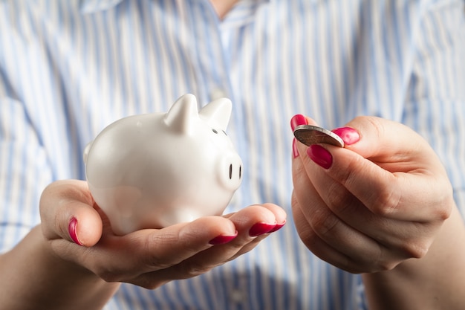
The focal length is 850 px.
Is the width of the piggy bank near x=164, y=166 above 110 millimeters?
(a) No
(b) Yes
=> (a)
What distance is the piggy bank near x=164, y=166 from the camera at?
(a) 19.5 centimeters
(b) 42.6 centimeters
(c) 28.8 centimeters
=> (b)
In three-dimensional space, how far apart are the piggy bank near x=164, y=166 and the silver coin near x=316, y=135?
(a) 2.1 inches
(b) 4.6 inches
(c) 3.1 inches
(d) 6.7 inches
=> (c)
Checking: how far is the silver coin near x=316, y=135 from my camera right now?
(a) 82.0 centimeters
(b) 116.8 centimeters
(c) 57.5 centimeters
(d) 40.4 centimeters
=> (d)
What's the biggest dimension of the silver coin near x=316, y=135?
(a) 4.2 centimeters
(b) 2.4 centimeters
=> (b)
